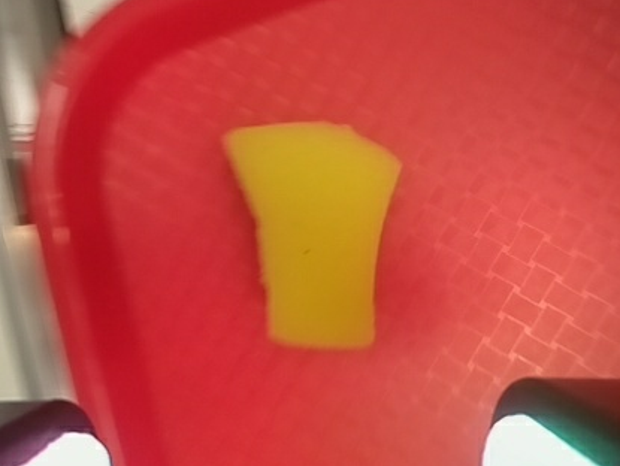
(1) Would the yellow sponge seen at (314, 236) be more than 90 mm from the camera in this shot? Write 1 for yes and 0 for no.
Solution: 1
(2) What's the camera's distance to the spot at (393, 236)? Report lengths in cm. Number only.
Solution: 16.8
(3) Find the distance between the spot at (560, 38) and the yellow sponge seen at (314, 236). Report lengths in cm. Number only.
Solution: 10.5
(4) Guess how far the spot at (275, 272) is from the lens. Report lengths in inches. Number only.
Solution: 6.5
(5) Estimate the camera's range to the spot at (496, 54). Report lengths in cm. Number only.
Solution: 16.7
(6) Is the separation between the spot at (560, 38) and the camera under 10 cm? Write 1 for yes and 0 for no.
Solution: 0
